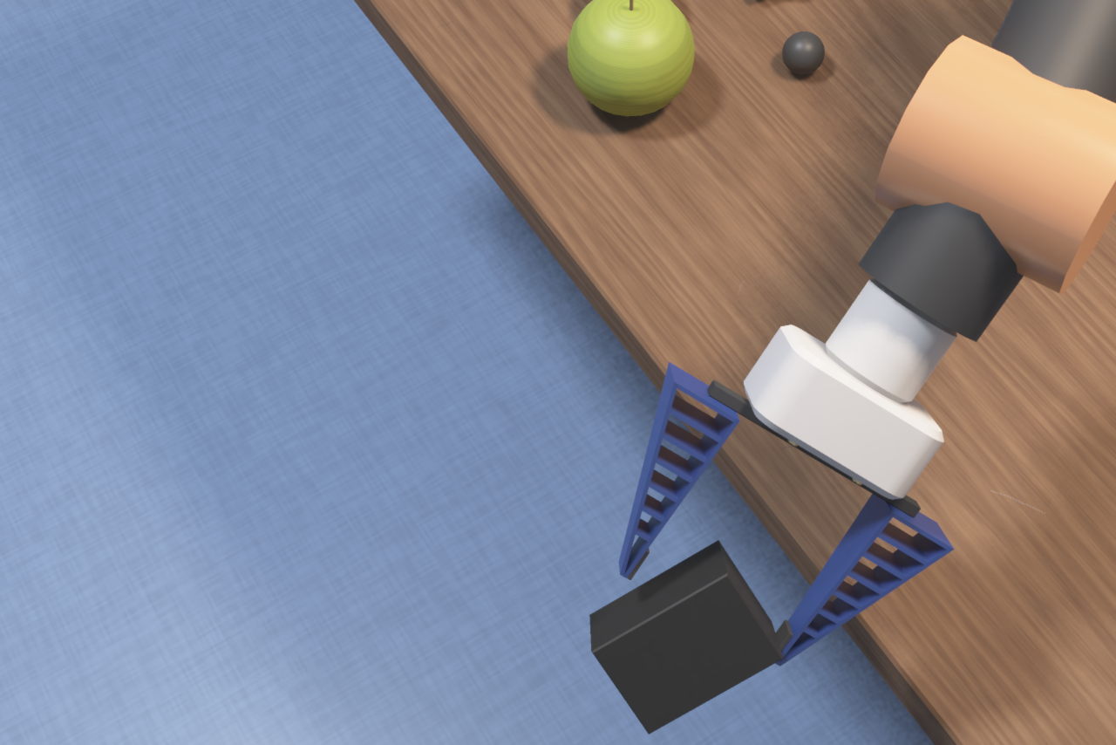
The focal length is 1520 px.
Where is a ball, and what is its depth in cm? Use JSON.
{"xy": [803, 52], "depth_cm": 97.5}
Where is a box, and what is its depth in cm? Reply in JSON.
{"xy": [683, 638], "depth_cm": 68.6}
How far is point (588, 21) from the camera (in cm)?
93.7
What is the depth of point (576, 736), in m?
1.434
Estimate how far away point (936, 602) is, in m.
0.799
